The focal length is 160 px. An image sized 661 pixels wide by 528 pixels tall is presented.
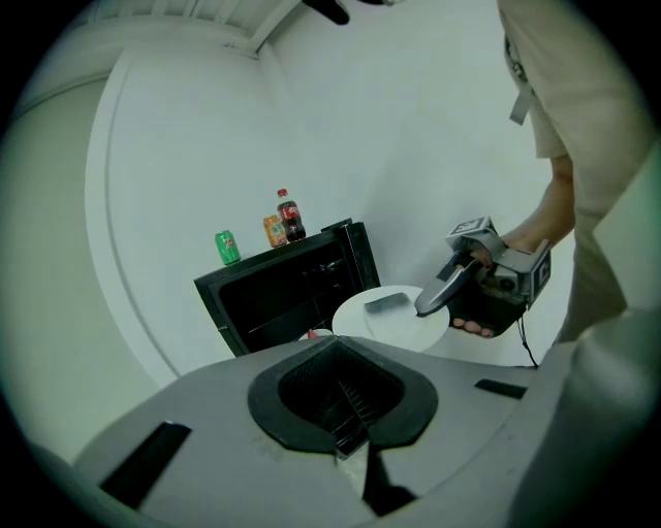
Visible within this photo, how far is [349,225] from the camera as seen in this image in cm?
38.8

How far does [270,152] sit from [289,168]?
145mm

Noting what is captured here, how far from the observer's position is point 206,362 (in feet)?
1.501

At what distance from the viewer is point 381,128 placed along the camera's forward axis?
53.8cm

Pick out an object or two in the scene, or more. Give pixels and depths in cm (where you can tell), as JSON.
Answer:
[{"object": "plate", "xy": [360, 317], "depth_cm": 20.5}, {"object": "fridge", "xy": [280, 294]}]

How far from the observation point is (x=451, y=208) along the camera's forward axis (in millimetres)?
511

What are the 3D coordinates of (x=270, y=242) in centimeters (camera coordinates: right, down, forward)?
(-22.9, -7.2, 54.4)

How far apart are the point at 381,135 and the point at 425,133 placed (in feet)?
0.604

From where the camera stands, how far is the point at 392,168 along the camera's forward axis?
1.918 feet

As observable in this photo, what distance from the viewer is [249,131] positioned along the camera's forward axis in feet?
2.083

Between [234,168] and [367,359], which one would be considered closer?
[367,359]

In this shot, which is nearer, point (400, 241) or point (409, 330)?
point (409, 330)

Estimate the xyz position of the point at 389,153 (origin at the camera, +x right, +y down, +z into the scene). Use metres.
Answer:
(0.244, -0.470, 0.566)

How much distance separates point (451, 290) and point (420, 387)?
160 millimetres

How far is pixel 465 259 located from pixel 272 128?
3.653 feet

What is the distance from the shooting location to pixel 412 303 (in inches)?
7.63

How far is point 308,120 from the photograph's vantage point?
696mm

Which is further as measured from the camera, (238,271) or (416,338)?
(238,271)
